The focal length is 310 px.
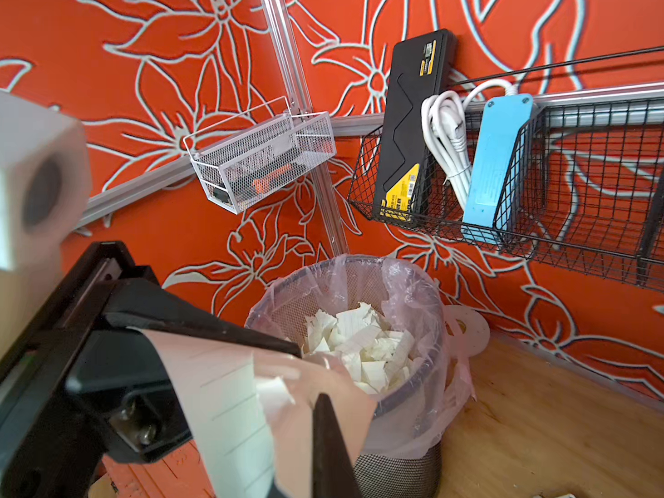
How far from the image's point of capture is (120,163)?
0.516 m

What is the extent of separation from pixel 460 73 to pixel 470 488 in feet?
1.742

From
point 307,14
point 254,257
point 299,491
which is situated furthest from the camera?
point 254,257

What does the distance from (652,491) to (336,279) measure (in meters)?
0.435

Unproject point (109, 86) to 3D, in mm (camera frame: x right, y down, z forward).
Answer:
(-374, -255, 482)

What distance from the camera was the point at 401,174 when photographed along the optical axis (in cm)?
45.9

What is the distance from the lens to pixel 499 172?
363mm

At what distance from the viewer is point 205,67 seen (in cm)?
57.2

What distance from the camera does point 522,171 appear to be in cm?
35.3

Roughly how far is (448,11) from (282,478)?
517 mm

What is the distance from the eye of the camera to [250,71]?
631mm

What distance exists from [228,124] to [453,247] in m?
0.517

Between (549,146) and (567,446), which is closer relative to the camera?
(549,146)

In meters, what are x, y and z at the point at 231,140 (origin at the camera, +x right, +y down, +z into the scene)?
(-0.207, -0.208, 0.606)

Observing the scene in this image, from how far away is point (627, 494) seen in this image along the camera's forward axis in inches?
15.46

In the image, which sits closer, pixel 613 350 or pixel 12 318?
pixel 12 318

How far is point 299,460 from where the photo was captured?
7.0 cm

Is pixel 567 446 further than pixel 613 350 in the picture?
No

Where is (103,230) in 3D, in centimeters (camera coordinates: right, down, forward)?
(-41.0, -3.0, 52.2)

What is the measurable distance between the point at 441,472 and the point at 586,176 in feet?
1.373

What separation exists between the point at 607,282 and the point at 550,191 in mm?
145

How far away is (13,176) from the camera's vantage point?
59 mm

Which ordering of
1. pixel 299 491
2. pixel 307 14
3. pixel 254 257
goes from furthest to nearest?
1. pixel 254 257
2. pixel 307 14
3. pixel 299 491
